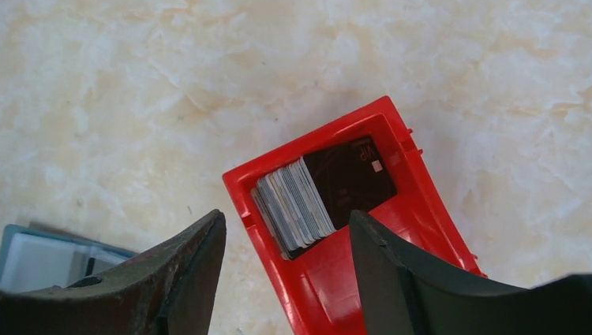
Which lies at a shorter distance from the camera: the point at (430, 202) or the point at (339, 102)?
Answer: the point at (430, 202)
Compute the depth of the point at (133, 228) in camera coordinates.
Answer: about 12.1 in
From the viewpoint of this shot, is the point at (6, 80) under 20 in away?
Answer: yes
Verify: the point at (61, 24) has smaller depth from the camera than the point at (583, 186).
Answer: no
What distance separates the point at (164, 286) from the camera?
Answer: about 3.1 in
